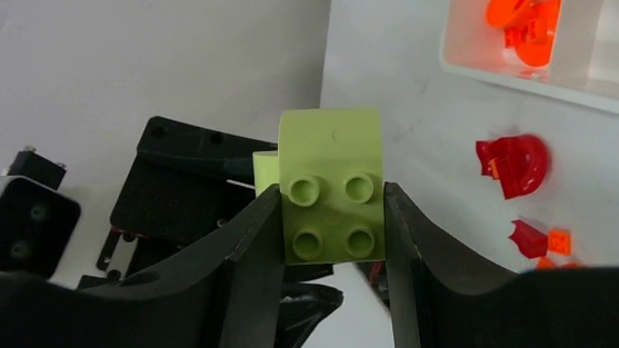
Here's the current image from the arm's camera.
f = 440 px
Input: If a robot cleared objects in order of distance from the camera, nearest first, would the small orange lego at column 558, row 237 be cleared before the yellow-green curved lego at column 331, row 181?
Output: no
Input: With a dark bar growing down from the image's top, would the small orange lego at column 558, row 237 stay uncovered longer than the yellow-green curved lego at column 331, row 181?
Output: yes
Input: A tight bounding box around the yellow-green curved lego at column 331, row 181 must grow to also include the small orange lego at column 558, row 237. Which side edge has to be pushed outward, the right or left one?
Output: right
Input: For a person standing opposite the camera and facing it, which side of the small orange lego at column 558, row 237 is the yellow-green curved lego at column 331, row 181 on from their point of view, left or right?
Output: right
Input: Using the usual image convention with the origin at the top-left corner, which has a smaller row index: the small orange lego at column 558, row 237 or the yellow-green curved lego at column 331, row 181?
Output: the yellow-green curved lego
